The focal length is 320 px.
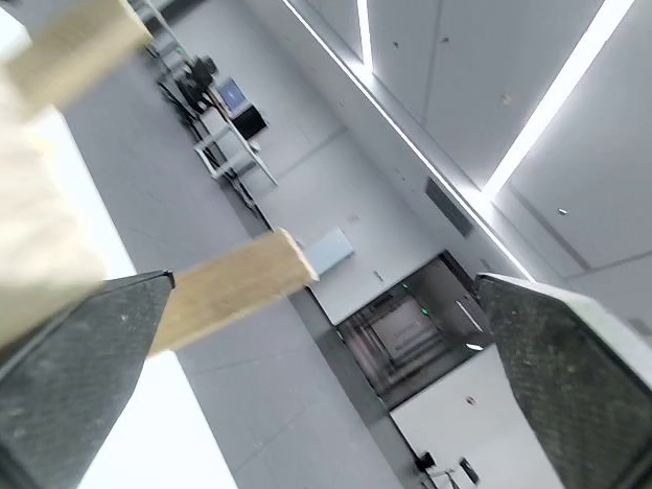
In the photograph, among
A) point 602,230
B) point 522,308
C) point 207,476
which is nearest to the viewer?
point 522,308

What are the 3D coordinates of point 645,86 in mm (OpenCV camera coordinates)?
(1478, -733, 1473)

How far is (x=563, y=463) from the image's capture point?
6.3cm

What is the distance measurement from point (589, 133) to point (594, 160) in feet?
0.538

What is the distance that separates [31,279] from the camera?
71 millimetres

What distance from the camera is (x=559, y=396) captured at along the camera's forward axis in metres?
0.063

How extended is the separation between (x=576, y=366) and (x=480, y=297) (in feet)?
0.108

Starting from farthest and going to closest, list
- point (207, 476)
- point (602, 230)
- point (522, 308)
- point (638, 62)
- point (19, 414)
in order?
1. point (602, 230)
2. point (638, 62)
3. point (207, 476)
4. point (522, 308)
5. point (19, 414)

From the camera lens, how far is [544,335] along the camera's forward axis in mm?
66

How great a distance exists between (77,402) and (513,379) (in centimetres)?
9.6

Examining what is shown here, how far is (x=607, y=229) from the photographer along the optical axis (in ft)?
6.688

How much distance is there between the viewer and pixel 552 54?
5.698 ft

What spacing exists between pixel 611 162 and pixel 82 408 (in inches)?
95.86

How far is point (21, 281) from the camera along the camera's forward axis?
0.069m

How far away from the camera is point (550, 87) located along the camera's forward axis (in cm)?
181.5

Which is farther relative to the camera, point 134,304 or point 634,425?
point 134,304

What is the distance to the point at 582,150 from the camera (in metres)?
1.904

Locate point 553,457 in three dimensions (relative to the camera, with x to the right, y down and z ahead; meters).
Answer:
(0.049, 0.046, 0.066)

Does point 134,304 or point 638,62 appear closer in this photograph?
point 134,304

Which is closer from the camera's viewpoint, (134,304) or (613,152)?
(134,304)

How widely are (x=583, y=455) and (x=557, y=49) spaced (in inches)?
89.12

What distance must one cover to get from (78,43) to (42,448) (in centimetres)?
26.9

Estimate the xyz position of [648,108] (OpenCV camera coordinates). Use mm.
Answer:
(1527, -646, 1507)
